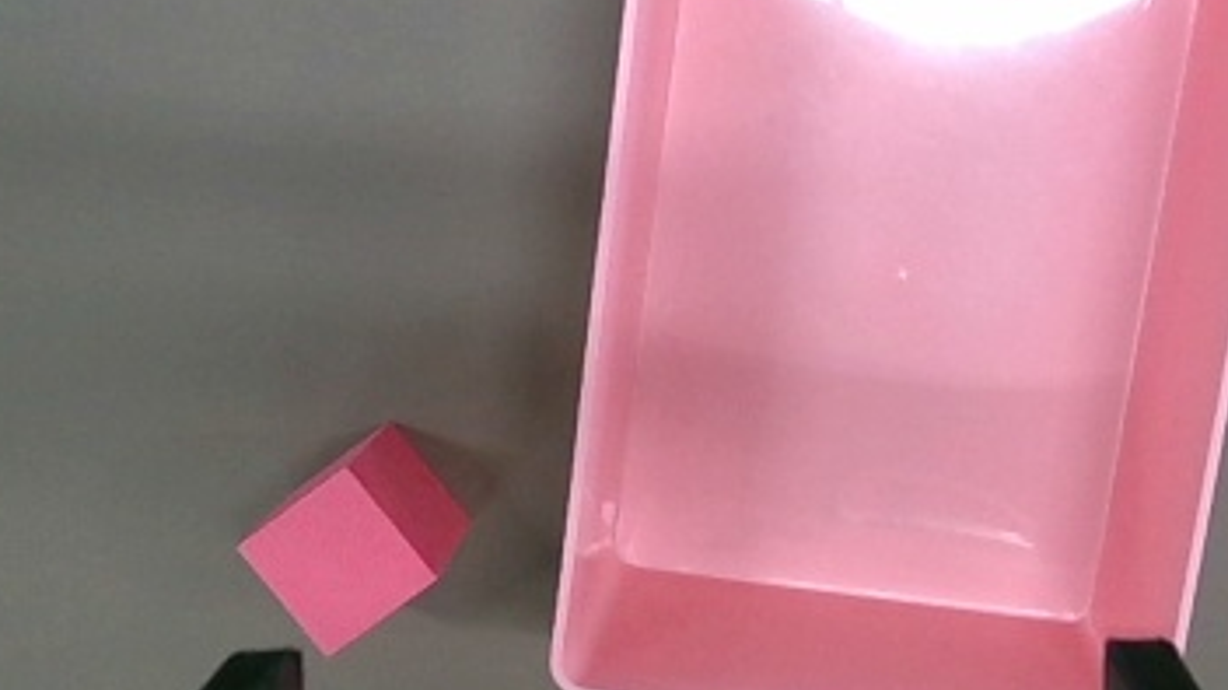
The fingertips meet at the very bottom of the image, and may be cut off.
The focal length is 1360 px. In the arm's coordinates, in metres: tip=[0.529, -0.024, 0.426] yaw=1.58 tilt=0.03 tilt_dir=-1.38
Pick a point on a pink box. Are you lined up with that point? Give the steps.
Pink box: pixel (362, 537)
Going straight down, the gripper lands at: (791, 191)
Gap right in the picture ≈ -0.175 m
Gap up in the picture ≈ -0.134 m
Picture right, in the arm's axes = (cos(yaw), sin(yaw)) = (cos(1.58), sin(1.58)) = (-0.009, 1.000)
Picture up, in the arm's axes = (-sin(yaw), cos(yaw)) = (-1.000, -0.009)
Move = gap right · picture right + gap up · picture up = -0.175 · (-0.009, 1.000) + (-0.134) · (-1.000, -0.009) = (0.136, -0.174) m
New position = tip + move = (0.529, -0.024) + (0.136, -0.174) = (0.665, -0.198) m
Distance to move = √(0.136² + (-0.174)²) = 0.221 m
Lined up (within 0.02 m)? 0.221 ≥ 0.02, so no
